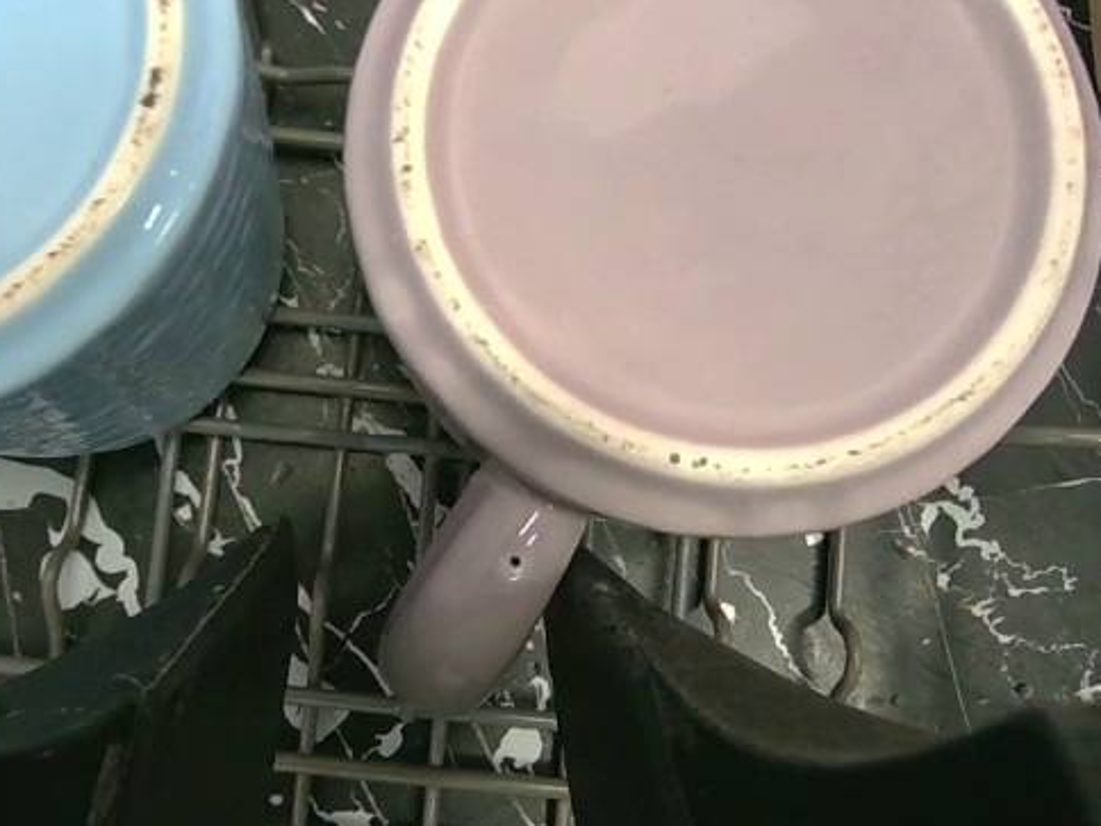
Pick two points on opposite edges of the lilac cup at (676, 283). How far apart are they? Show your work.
Physical size ≈ 9.4 cm
Edges: (376, 307), (1100, 251)
Size in the image = √((1100 - 376)² + (307 - 251)²) = 726 px
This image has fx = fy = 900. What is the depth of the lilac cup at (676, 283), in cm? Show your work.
Distance from the camera = focal length × physical size / size in the image = 900 × 9.4 / 726 = 11.7 cm
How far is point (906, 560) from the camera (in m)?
0.206
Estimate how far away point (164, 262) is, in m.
0.115
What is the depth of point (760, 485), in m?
0.109
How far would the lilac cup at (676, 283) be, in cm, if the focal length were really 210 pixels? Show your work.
Distance from the camera = focal length × physical size / size in the image = 210 × 9.4 / 726 = 2.7 cm
